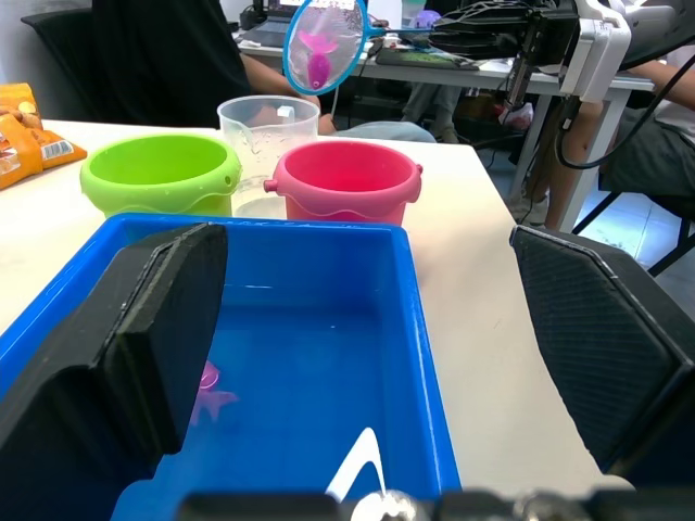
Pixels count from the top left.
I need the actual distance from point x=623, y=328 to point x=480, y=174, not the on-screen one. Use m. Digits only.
0.499

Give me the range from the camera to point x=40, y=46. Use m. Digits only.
0.790

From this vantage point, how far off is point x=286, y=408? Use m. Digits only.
0.236

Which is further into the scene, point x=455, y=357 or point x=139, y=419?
point x=455, y=357

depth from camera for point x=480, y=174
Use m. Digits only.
0.530

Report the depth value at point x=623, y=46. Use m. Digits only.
0.303

